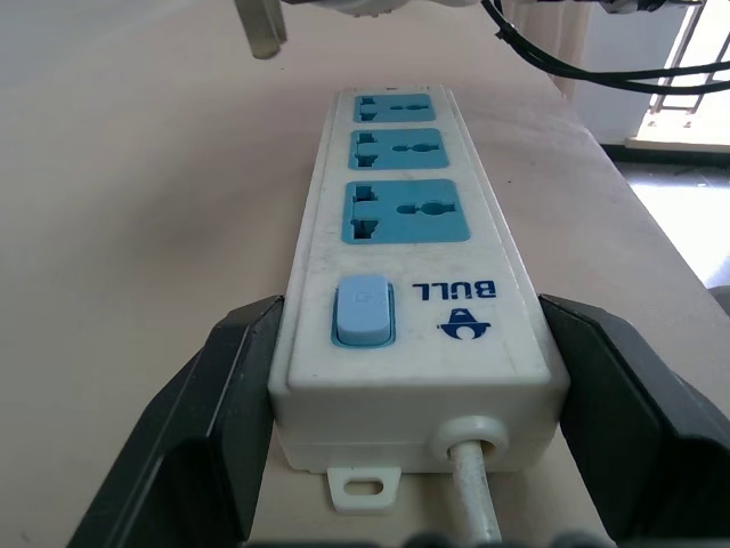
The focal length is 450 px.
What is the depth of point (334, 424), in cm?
8.8
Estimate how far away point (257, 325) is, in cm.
8.5
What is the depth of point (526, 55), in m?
0.236
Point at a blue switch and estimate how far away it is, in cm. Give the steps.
Position in the image: (363, 311)
Opposite edges: (335, 311), (390, 311)
Size in pixels = 390 - 335 = 55 px
Real size ≈ 1.1 cm
Depth = focal length · real size / size in pixels = 450 · 1.1 / 55 = 9.0 cm
